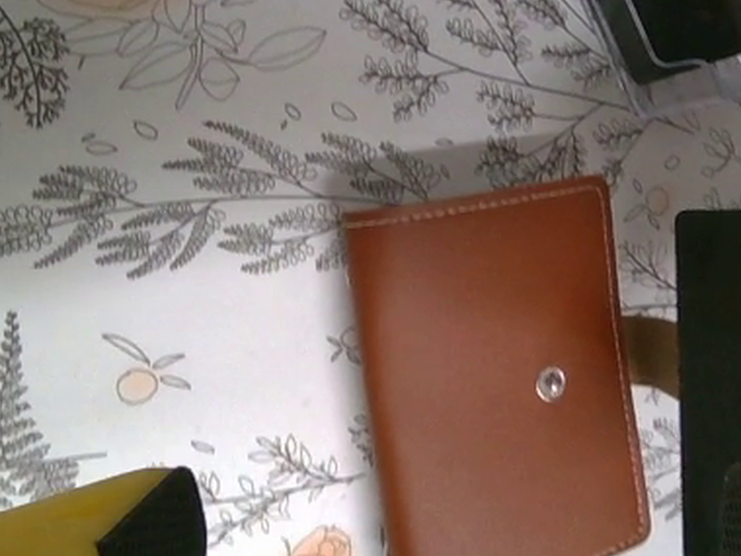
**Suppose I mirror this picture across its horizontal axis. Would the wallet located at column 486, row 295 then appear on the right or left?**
Right

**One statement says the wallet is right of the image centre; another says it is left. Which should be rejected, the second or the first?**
The second

